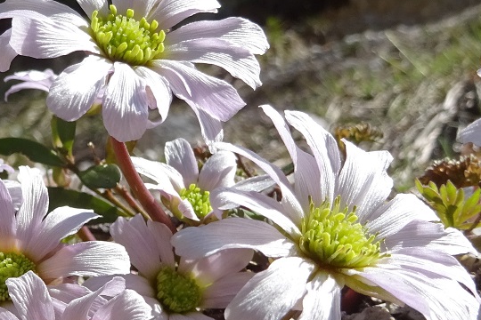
- lens-to-white flower near (337,246) distance: 8 cm
